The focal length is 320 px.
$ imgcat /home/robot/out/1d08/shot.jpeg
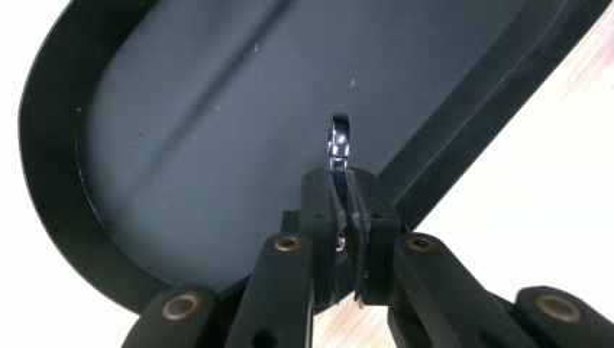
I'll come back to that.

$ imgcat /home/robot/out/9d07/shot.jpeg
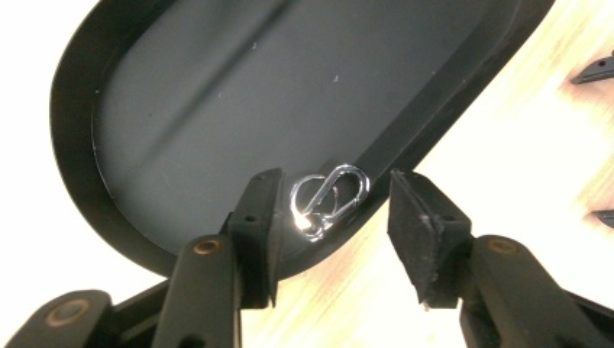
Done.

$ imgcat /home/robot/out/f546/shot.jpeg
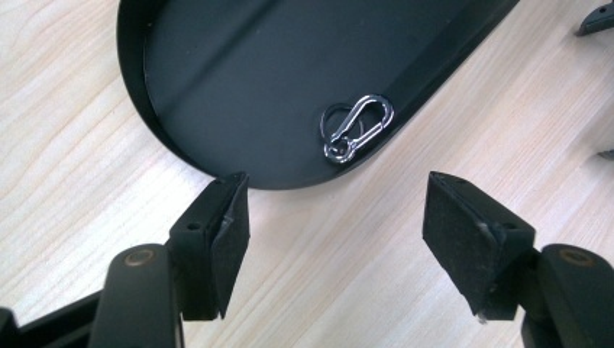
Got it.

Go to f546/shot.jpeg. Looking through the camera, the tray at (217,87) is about 18.4cm away.
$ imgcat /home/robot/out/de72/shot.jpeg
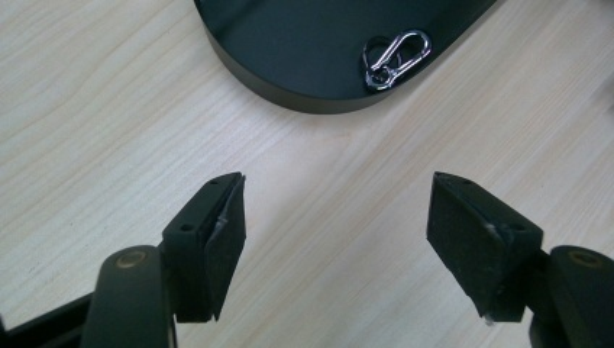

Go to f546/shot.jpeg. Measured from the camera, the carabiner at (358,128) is 19.1cm away.
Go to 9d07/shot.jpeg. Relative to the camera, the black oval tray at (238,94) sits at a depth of 17.1cm.
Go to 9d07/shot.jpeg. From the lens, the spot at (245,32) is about 17.2cm away.
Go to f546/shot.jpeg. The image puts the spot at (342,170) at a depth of 18.5cm.
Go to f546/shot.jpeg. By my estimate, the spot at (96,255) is 17.0cm from the camera.
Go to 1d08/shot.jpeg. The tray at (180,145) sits 14.7cm from the camera.
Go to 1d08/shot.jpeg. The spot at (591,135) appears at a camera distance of 16.7cm.
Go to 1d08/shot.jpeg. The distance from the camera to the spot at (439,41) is 15.6cm.
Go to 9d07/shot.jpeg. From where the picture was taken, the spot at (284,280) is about 17.3cm away.
